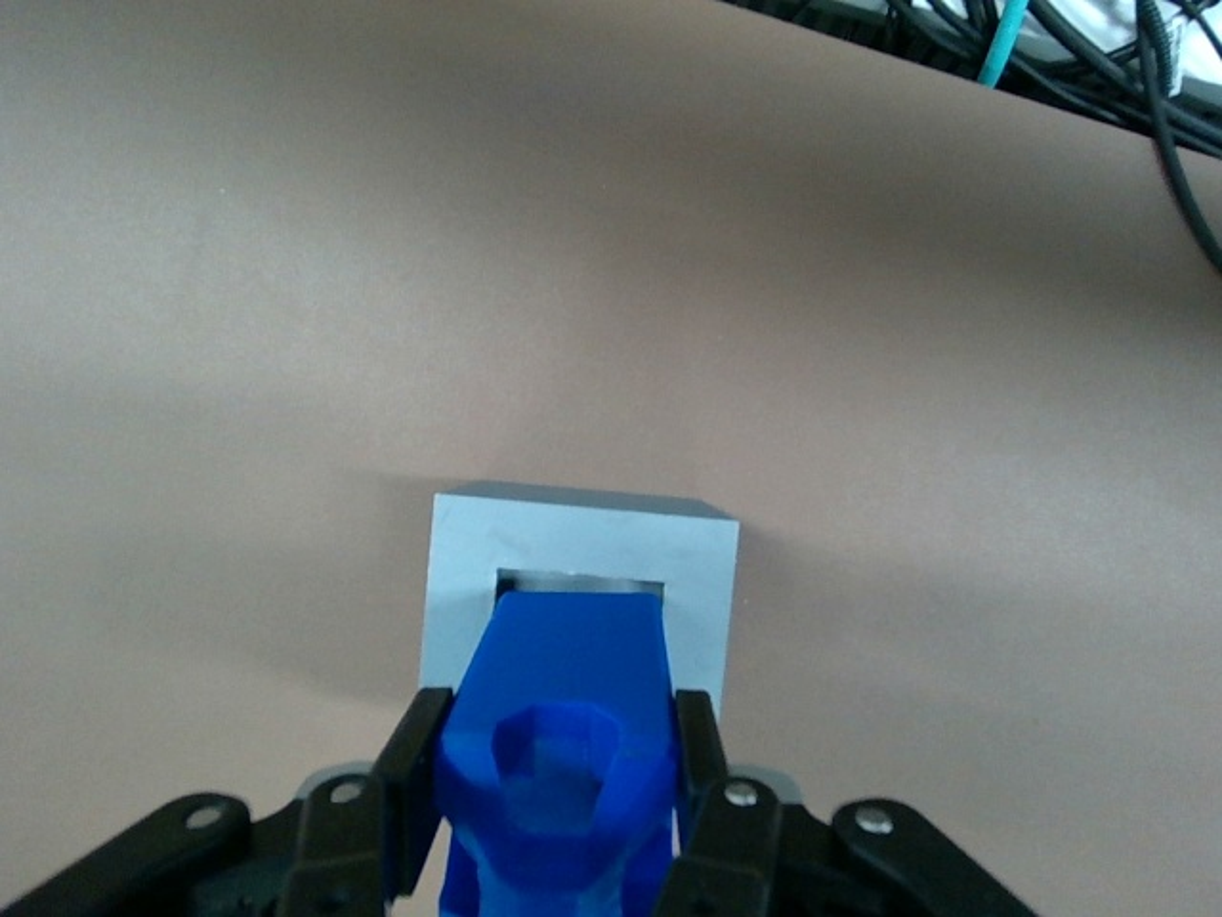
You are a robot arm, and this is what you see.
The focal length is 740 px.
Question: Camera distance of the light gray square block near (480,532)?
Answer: Approximately 8.4 inches

